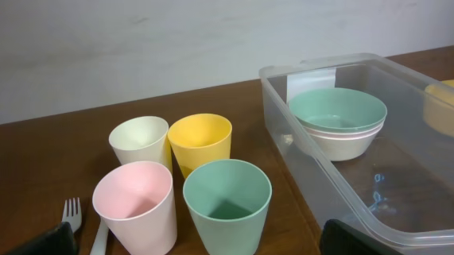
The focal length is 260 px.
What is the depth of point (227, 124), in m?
0.32
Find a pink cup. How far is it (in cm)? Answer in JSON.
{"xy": [133, 191], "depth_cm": 28.3}
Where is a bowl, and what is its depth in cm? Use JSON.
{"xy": [337, 110], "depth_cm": 39.9}
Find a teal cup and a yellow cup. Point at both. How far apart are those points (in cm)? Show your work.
Teal cup: pixel (227, 185), depth ≈ 26.8 cm
Yellow cup: pixel (201, 131), depth ≈ 34.6 cm
Offset in the image plane ≈ 6.6 cm
Depth offset = 34.6 - 26.8 = 7.8 cm
Distance = sqrt(offset in the image plane^2 + depth offset^2) = sqrt(6.6^2 + 7.8^2) = 10.2 cm
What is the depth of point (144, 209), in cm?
29.5
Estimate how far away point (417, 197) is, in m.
0.29
